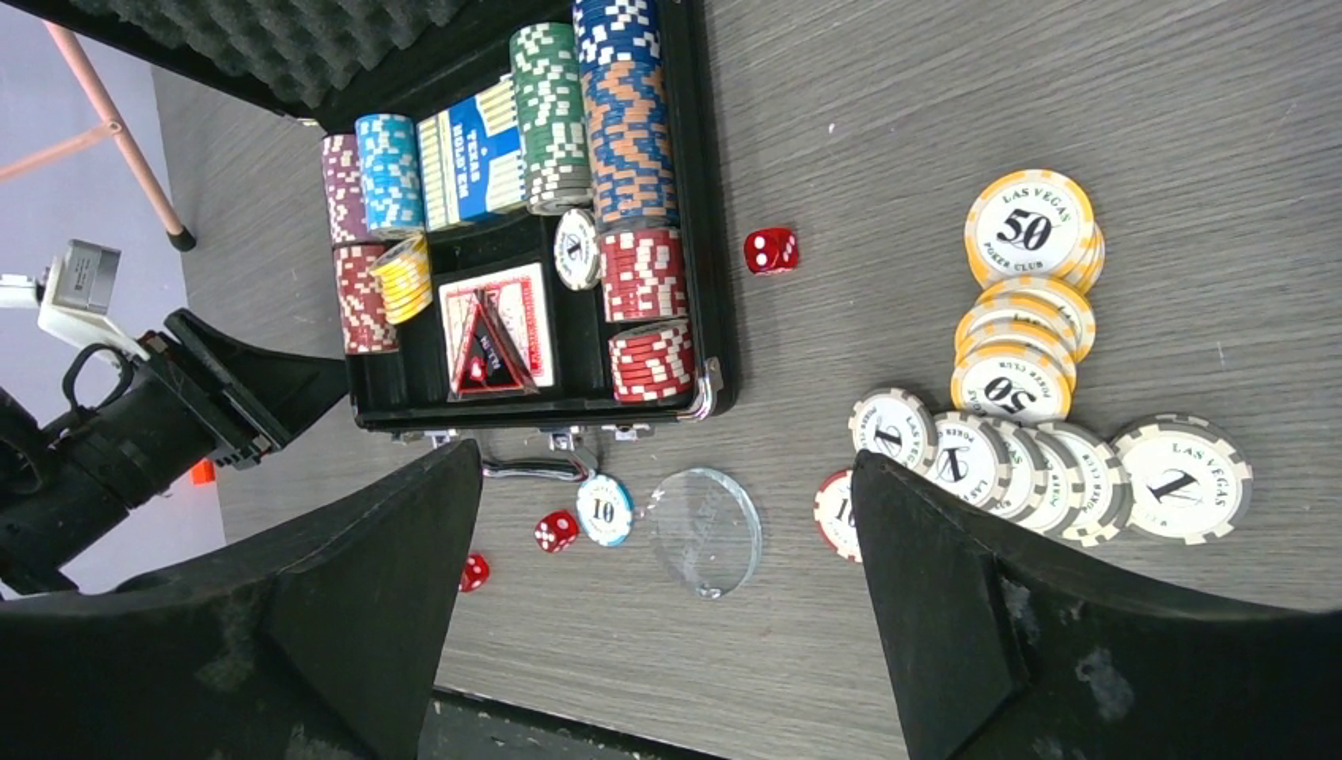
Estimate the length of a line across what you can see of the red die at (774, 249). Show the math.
Actual size: about 2.1 cm
Edge pixels: (746, 254), (796, 247)
Apparent size = sqrt((796 - 746)^2 + (254 - 247)^2) = 50 px
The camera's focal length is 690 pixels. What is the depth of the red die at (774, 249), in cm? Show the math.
Depth = focal length * actual size / apparent size = 690 * 2.1 / 50 = 29.0 cm
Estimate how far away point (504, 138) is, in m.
0.363
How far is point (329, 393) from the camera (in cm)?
46.7
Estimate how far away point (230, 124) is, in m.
0.623
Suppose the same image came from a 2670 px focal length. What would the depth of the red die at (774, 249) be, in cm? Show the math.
Depth = focal length * actual size / apparent size = 2670 * 2.1 / 50 = 112.1 cm
